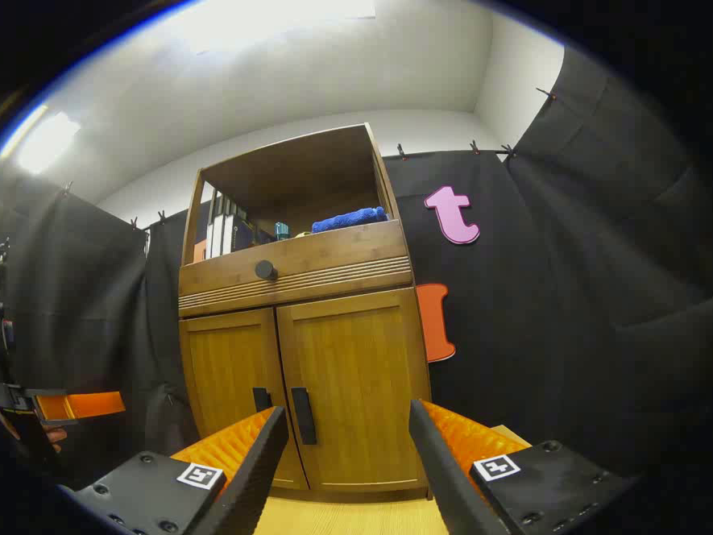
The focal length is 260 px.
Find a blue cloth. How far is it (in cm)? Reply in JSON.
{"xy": [350, 218], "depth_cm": 58.4}
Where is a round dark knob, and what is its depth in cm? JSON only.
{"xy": [266, 271], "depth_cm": 52.3}
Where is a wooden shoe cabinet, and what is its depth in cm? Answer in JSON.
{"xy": [307, 338], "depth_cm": 51.6}
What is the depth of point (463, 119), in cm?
159.6
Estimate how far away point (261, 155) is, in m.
0.760
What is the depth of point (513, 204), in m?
0.907
